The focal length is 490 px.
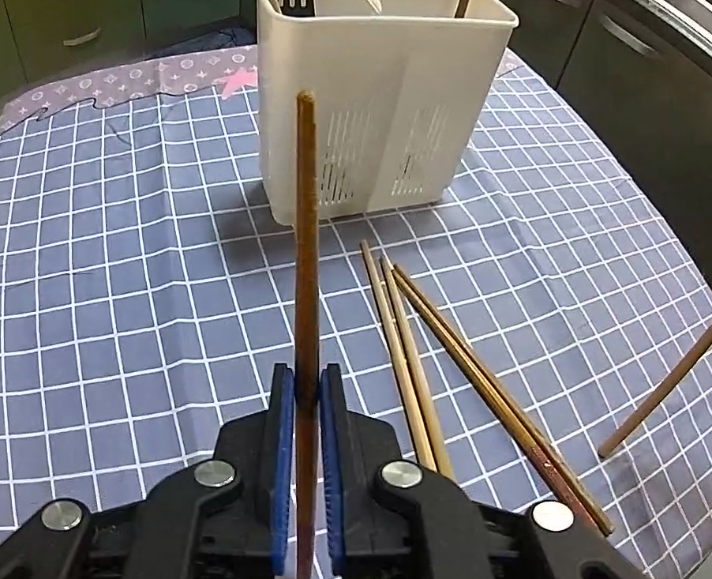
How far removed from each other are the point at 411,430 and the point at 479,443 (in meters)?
0.043

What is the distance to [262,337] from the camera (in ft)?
0.923

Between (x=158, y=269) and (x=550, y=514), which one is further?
(x=158, y=269)

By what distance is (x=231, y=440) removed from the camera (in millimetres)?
92

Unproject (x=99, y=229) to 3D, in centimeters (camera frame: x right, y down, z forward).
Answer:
(-17.7, -4.0, 30.2)

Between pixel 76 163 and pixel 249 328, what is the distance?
206 mm

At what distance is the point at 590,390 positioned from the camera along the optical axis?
0.296 m

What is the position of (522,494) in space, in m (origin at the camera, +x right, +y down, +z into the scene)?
(0.098, 0.118, 0.253)

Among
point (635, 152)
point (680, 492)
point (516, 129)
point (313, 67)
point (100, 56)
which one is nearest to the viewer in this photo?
point (313, 67)

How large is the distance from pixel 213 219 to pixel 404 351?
0.511ft

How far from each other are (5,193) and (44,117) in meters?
0.098

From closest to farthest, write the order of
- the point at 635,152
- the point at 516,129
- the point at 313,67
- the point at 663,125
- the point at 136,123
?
1. the point at 313,67
2. the point at 136,123
3. the point at 516,129
4. the point at 663,125
5. the point at 635,152

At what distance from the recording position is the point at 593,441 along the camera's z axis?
0.276m

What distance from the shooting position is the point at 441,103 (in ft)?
0.890

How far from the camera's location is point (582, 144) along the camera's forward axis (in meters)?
0.447

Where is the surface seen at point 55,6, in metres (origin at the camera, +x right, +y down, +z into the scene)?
(-0.954, -0.914, 1.150)

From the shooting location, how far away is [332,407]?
10.3cm

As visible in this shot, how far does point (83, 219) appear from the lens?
304mm

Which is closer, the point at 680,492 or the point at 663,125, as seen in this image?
the point at 680,492

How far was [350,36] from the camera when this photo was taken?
0.692 ft

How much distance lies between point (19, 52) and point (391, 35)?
1617 millimetres

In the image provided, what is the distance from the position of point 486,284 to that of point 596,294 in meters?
0.097
